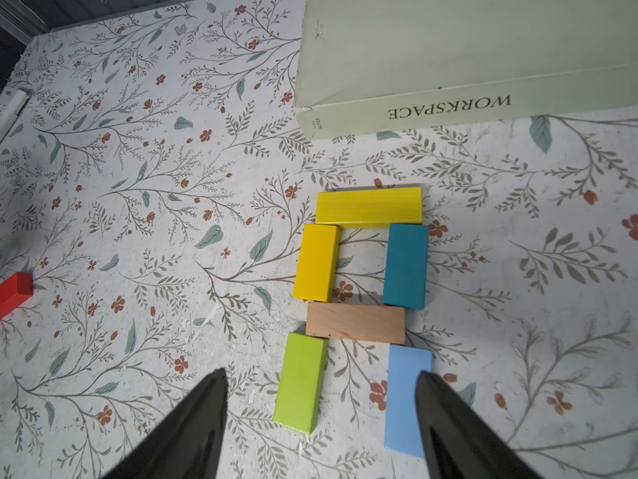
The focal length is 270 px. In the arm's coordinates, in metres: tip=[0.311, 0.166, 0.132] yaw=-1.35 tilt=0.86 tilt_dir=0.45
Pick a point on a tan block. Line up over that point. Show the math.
Tan block: pixel (334, 320)
Spot straight below the gripper: (366, 366)
Gap right in the picture ≈ -0.022 m
Gap up in the picture ≈ 0.032 m
Picture right, in the arm's axes = (cos(yaw), sin(yaw)) = (cos(-1.35), sin(-1.35)) = (0.219, -0.976)
Picture up, in the arm's axes = (-sin(yaw), cos(yaw)) = (0.976, 0.219)
Move = gap right × picture right + gap up × picture up = -0.022 × (0.219, -0.976) + 0.032 × (0.976, 0.219) = (0.026, 0.028) m
Target = tip + move = (0.311, 0.166) + (0.026, 0.028) = (0.337, 0.194) m
Distance to move = √(0.026² + 0.028²) = 0.038 m
Lined up to begin with (within 0.02 m)? 0.038 ≥ 0.02, so no
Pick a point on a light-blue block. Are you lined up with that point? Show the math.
Light-blue block: pixel (409, 361)
Spot straight below the gripper: (366, 366)
Gap right in the picture ≈ 0.032 m
Gap up in the picture ≈ 0.005 m
Picture right, in the arm's axes = (cos(yaw), sin(yaw)) = (cos(-1.35), sin(-1.35)) = (0.219, -0.976)
Picture up, in the arm's axes = (-sin(yaw), cos(yaw)) = (0.976, 0.219)
Move = gap right × picture right + gap up × picture up = 0.032 × (0.219, -0.976) + 0.005 × (0.976, 0.219) = (0.012, -0.030) m
Target = tip + move = (0.311, 0.166) + (0.012, -0.030) = (0.323, 0.136) m
Distance to move = √(0.012² + (-0.030)²) = 0.032 m
Lined up (within 0.02 m)? 0.032 ≥ 0.02, so no
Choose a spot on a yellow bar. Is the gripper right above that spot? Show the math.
Yellow bar: pixel (369, 208)
Spot straight below the gripper: (366, 366)
Gap right in the picture ≈ 0.010 m
Gap up in the picture ≈ 0.116 m
Picture right, in the arm's axes = (cos(yaw), sin(yaw)) = (cos(-1.35), sin(-1.35)) = (0.219, -0.976)
Picture up, in the arm's axes = (-sin(yaw), cos(yaw)) = (0.976, 0.219)
Move = gap right × picture right + gap up × picture up = 0.010 × (0.219, -0.976) + 0.116 × (0.976, 0.219) = (0.115, 0.016) m
Target = tip + move = (0.311, 0.166) + (0.115, 0.016) = (0.426, 0.182) m
Distance to move = √(0.115² + 0.016²) = 0.116 m
Lined up (within 0.02 m)? 0.116 ≥ 0.02, so no
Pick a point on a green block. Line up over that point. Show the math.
Green block: pixel (297, 403)
Spot straight below the gripper: (366, 366)
Gap right in the picture ≈ -0.049 m
Gap up in the picture ≈ -0.024 m
Picture right, in the arm's axes = (cos(yaw), sin(yaw)) = (cos(-1.35), sin(-1.35)) = (0.219, -0.976)
Picture up, in the arm's axes = (-sin(yaw), cos(yaw)) = (0.976, 0.219)
Move = gap right × picture right + gap up × picture up = -0.049 × (0.219, -0.976) + (-0.024) × (0.976, 0.219) = (-0.034, 0.043) m
Target = tip + move = (0.311, 0.166) + (-0.034, 0.043) = (0.277, 0.209) m
Distance to move = √((-0.034)² + 0.043²) = 0.055 m
Lined up to begin with (within 0.02 m)? 0.055 ≥ 0.02, so no
